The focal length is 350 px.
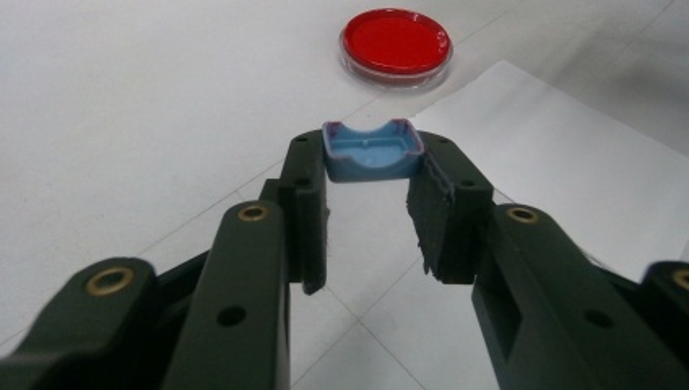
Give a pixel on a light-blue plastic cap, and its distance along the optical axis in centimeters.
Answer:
(372,151), 8.4 centimeters

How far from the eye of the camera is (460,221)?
6.6 cm

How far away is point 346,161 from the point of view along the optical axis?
0.262 ft

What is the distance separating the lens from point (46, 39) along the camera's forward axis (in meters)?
0.256

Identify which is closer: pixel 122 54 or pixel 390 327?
pixel 390 327

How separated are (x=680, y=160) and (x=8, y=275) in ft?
1.183

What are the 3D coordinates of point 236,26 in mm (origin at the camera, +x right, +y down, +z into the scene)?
(-85, -132, 275)

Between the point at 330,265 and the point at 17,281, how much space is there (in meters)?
0.139

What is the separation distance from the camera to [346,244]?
0.565 feet

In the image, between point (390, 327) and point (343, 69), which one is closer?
point (390, 327)

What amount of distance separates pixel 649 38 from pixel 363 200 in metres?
0.292

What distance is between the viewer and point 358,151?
8.4 centimetres

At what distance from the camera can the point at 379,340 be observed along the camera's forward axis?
5.80 inches

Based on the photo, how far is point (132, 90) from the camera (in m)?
0.229

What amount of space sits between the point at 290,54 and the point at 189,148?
10.6 centimetres

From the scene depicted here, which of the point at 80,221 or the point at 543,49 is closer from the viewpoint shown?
the point at 80,221

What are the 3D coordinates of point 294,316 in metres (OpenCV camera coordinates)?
(-0.021, 0.052, 0.152)

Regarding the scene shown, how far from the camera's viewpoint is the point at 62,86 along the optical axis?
0.229 meters
